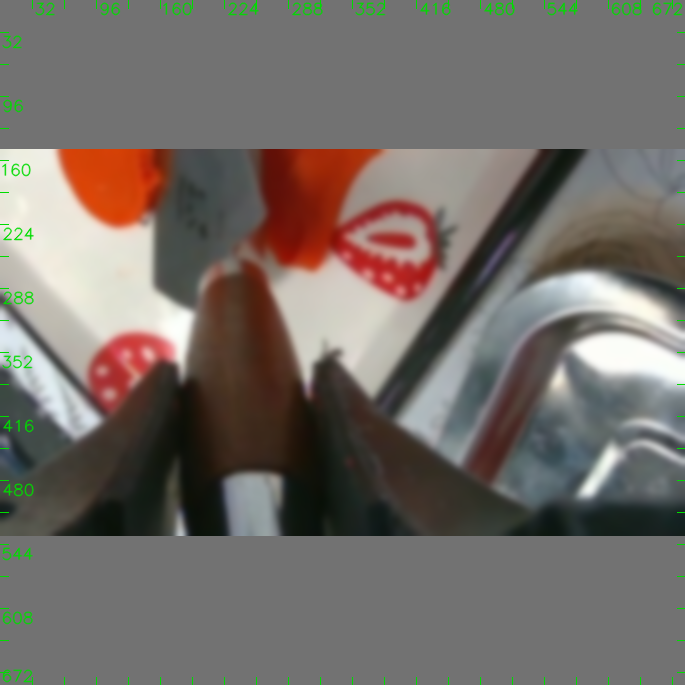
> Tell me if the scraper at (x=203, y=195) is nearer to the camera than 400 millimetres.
yes
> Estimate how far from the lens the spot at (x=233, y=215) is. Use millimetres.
approx. 242 millimetres
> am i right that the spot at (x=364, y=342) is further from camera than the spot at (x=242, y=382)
yes
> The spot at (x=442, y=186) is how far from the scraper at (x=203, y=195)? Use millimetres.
approx. 89 millimetres
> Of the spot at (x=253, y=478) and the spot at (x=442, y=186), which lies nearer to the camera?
the spot at (x=253, y=478)
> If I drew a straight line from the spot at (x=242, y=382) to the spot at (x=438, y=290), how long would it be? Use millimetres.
approx. 106 millimetres
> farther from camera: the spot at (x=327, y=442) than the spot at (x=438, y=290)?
no
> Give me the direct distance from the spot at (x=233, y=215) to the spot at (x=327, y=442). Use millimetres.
approx. 150 millimetres
